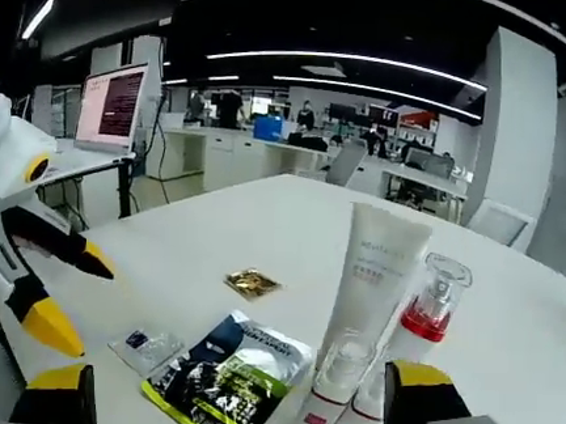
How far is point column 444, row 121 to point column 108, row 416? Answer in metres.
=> 6.29m
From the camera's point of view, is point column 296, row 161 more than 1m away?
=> Yep
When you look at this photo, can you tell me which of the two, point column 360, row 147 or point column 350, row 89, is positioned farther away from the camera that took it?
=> Point column 350, row 89
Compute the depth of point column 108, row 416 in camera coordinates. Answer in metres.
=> 0.16m
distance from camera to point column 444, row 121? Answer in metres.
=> 4.87m
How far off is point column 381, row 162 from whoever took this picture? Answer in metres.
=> 2.78m
